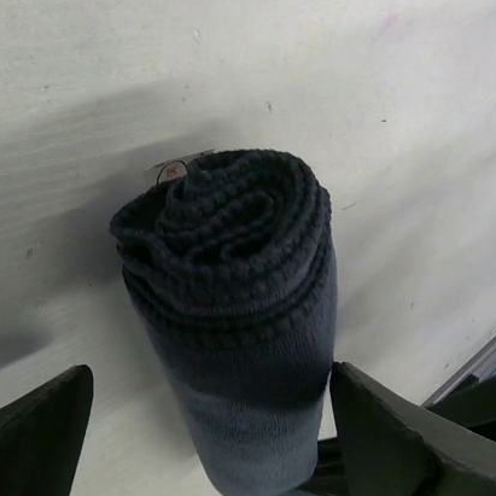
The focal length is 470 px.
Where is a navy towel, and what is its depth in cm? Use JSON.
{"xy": [226, 244], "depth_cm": 11.7}
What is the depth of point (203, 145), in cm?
16.4
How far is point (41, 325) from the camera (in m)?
0.15
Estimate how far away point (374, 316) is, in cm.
31.5
